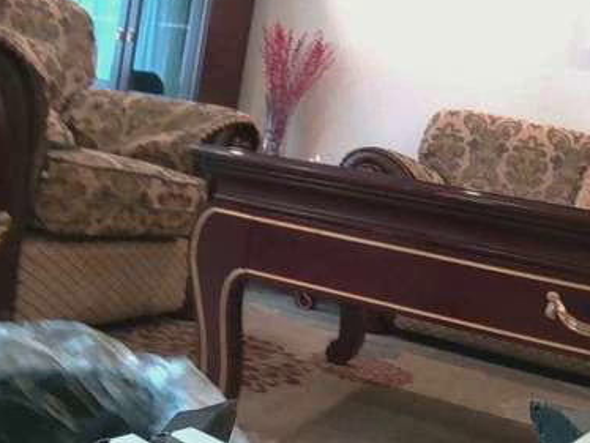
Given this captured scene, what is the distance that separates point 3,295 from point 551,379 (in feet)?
5.283

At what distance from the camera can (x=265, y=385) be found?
144.4 cm

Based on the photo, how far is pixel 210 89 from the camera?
3305mm

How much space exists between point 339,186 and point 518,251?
0.291 metres

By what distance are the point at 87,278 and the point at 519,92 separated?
7.368 feet

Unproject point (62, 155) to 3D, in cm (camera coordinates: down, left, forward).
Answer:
(-13.6, 48.3, 135.7)

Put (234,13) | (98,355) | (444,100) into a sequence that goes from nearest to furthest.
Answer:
(98,355)
(444,100)
(234,13)

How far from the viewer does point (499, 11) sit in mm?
2978

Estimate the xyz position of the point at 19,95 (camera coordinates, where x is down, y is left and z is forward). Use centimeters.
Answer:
(-23.4, 51.2, 123.1)

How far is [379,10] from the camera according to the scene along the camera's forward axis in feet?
10.614

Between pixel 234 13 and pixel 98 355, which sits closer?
pixel 98 355

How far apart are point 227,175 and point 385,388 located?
786mm

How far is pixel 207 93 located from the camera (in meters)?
3.287

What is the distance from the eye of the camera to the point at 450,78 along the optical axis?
306.8 centimetres

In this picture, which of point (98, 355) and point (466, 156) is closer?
point (98, 355)

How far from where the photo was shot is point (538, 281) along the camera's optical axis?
868 mm

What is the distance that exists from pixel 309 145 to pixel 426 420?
7.164 ft

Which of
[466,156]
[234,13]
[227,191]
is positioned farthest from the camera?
[234,13]

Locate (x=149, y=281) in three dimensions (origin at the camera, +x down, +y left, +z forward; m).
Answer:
(0.166, 0.392, 1.717)

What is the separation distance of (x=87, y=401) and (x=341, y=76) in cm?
305.8

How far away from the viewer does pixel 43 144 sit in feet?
4.274

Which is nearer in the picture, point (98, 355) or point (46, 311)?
point (98, 355)

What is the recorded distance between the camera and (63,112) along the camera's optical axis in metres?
2.000
